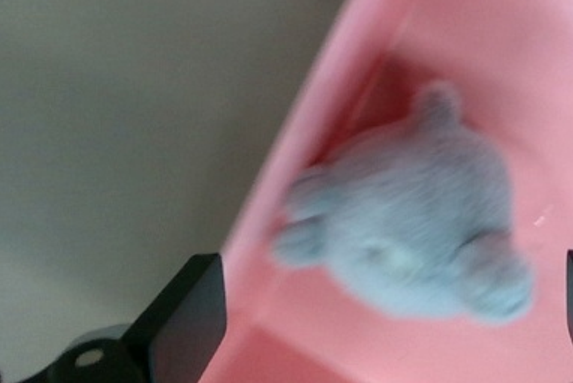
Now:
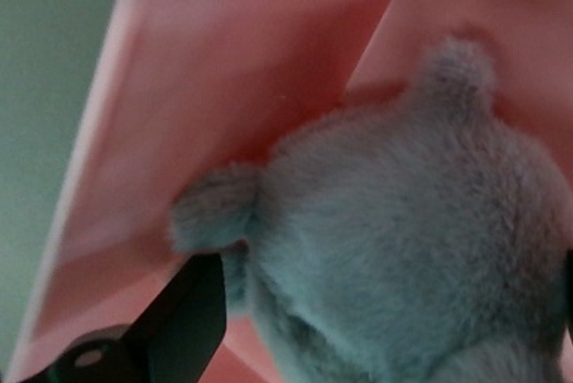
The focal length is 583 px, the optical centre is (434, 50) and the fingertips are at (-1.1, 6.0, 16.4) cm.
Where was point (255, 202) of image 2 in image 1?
[332, 186]
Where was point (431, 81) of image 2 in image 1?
[427, 106]
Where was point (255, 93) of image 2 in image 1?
[322, 125]
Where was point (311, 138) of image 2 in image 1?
[355, 147]
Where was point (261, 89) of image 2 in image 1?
[325, 123]
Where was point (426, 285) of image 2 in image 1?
[443, 214]
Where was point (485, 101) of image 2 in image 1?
[458, 114]
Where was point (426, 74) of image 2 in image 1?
[423, 102]
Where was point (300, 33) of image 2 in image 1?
[345, 87]
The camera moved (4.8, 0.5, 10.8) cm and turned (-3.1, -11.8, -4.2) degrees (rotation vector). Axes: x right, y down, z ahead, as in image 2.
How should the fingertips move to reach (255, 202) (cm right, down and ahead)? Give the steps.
Match in image 1: (332, 186)
Lens distortion: small
Without the rotation = (332, 186) rotated by (3.1, 11.8, 4.2) degrees = (445, 148)
Parallax in x = 445 - 255 = 190 px
Pixels from centre = 445 - 434 = 11 px
Depth = (focal length * move right - pixels from centre * move ahead) / parallax = (583 * 4.8 - 11 * 10.8) / 190 = (2798.4 - 118.8) / 190 = 2679.6 / 190 = 14.1 cm
Right of the camera = (x - centre x) * depth / focal length = (255 - 434) * 14.1 / 583 = -4.3 cm
Down from the camera = (y - centre y) * depth / focal length = (202 - 50) * 14.1 / 583 = 3.7 cm
From the fingertips = (right, down, depth) - fingertips = (-4.3, 3.7, 14.1) - (-1.1, 6.0, 16.4) = (-3.2, -2.3, -2.3) cm
If I closed now, would that point be between the fingertips? no
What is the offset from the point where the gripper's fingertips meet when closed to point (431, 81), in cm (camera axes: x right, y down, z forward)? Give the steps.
Match in image 1: (427, 106)
Lens distortion: small
Without the rotation = (427, 106) rotated by (3.1, 11.8, 4.2) degrees = (545, 79)
Parallax in x = 545 - 431 = 114 px
Pixels from centre = 545 - 434 = 111 px
Depth = (focal length * move right - pixels from centre * move ahead) / parallax = (583 * 4.8 - 111 * 10.8) / 114 = (2798.4 - 1198.8) / 114 = 1599.6 / 114 = 14.0 cm
Right of the camera = (x - centre x) * depth / focal length = (431 - 434) * 14.0 / 583 = -0.1 cm
Down from the camera = (y - centre y) * depth / focal length = (81 - 50) * 14.0 / 583 = 0.7 cm
From the fingertips = (right, down, depth) - fingertips = (-0.1, 0.7, 14.0) - (-1.1, 6.0, 16.4) = (1.0, -5.3, -2.4) cm
If I closed now, would that point be between the fingertips? no
